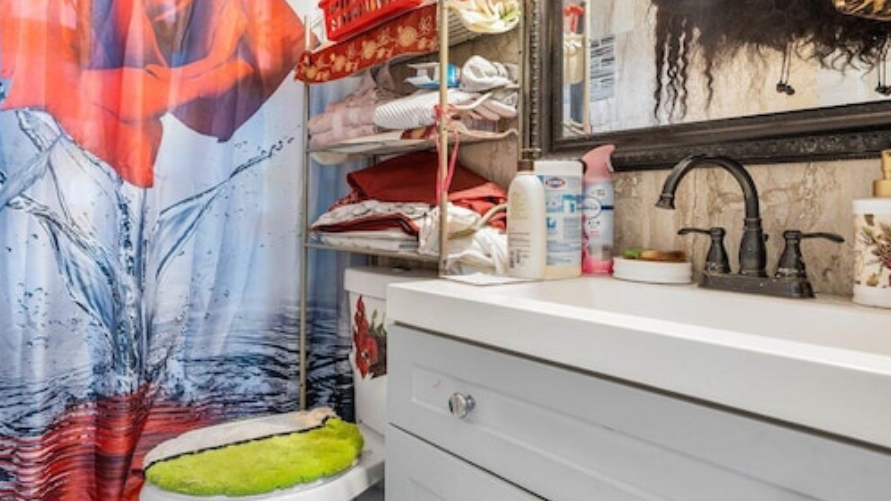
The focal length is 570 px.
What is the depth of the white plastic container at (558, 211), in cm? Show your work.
Endpoints: (558, 159), (558, 278)
Actual size ≈ 22.0 cm
Apparent size = 278 − 159 = 119 px
Depth = focal length × actual size / apparent size = 570 × 22.0 / 119 = 105.4 cm
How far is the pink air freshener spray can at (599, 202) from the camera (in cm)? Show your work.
Endpoints: (598, 146), (598, 275)
Actual size ≈ 24.5 cm
Apparent size = 275 − 146 = 129 px
Depth = focal length × actual size / apparent size = 570 × 24.5 / 129 = 108.3 cm
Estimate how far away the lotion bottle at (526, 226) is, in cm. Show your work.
Endpoints: (526, 160), (526, 279)
Actual size ≈ 21.6 cm
Apparent size = 279 − 160 = 119 px
Depth = focal length × actual size / apparent size = 570 × 21.6 / 119 = 103.5 cm
